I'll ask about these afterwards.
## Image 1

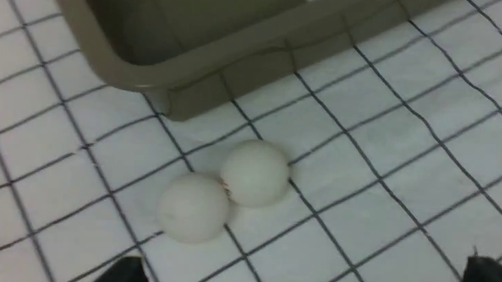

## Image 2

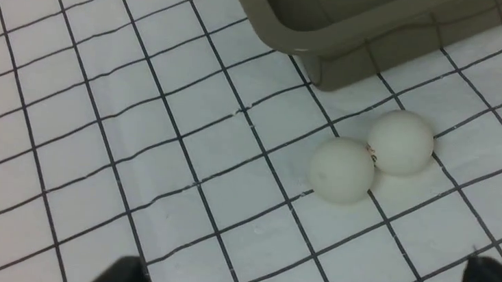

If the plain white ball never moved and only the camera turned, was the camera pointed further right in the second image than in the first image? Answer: no
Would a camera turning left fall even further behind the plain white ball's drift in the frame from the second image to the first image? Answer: no
